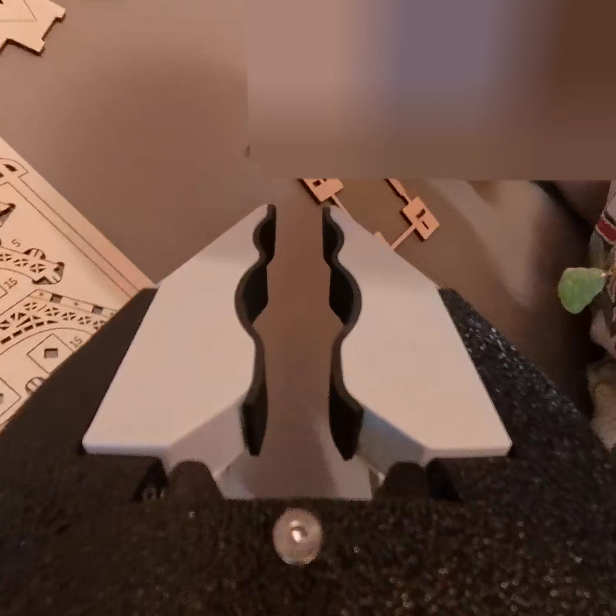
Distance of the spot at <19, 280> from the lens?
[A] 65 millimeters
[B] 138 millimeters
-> [B]
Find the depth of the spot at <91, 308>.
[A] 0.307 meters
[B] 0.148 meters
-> [B]
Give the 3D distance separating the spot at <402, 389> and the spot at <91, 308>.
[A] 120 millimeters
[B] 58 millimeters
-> [A]
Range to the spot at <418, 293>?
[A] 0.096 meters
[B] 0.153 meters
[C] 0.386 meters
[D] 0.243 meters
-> [A]
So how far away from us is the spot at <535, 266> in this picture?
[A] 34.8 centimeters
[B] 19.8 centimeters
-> [A]
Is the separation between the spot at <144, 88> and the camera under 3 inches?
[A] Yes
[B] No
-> [B]
